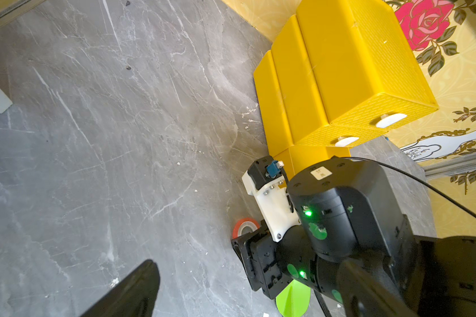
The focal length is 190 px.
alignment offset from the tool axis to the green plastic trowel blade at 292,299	8 cm to the right, then 26 cm down
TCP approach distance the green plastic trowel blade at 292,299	13 cm
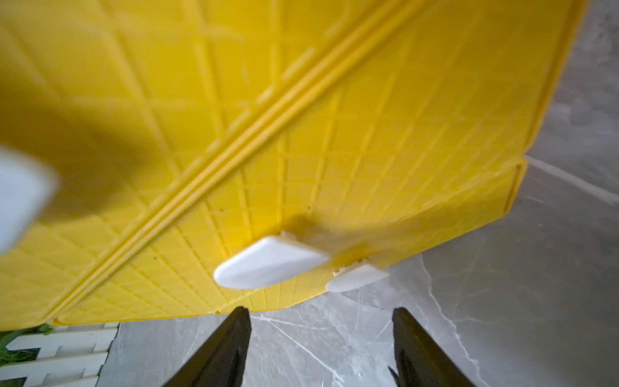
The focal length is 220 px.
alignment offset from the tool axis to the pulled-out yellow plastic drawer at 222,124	2 cm to the left, then 8 cm up
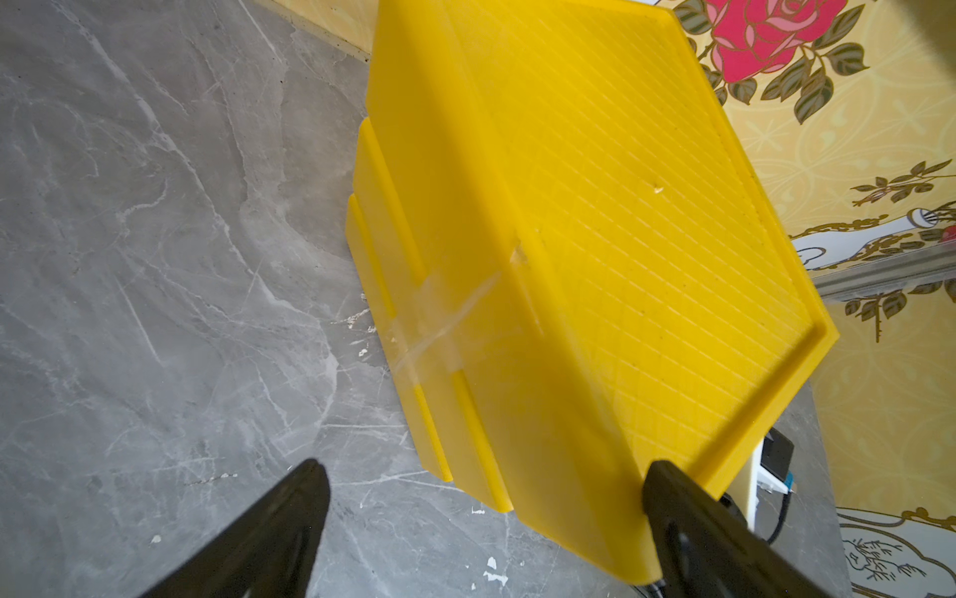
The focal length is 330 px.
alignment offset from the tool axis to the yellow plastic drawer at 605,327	4 cm to the right, then 3 cm up
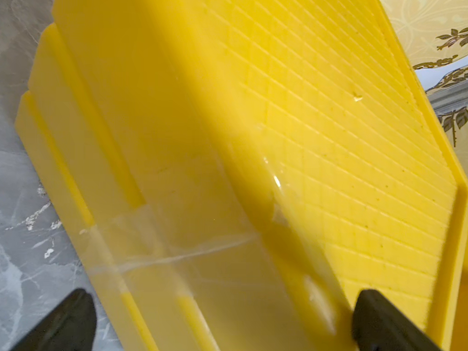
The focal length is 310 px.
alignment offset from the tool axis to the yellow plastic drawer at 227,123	0 cm to the right, then 5 cm up
